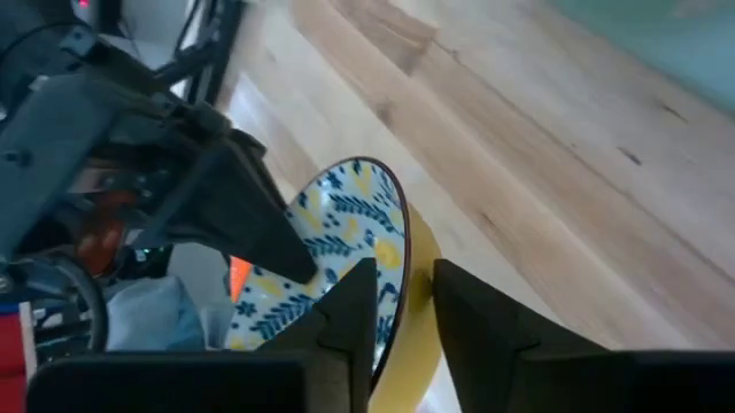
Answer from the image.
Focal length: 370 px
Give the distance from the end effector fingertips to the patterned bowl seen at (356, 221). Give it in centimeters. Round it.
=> Roughly 6 cm.
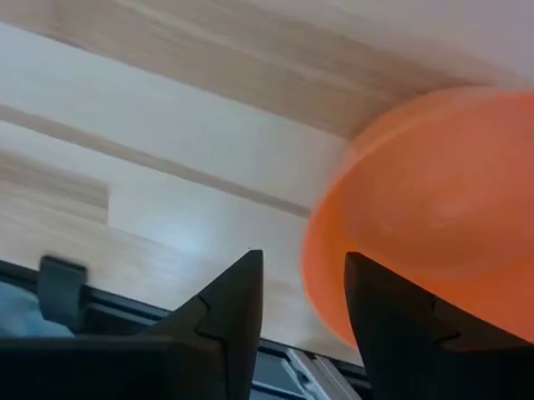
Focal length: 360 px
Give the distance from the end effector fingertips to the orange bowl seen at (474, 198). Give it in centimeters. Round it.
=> Roughly 9 cm.
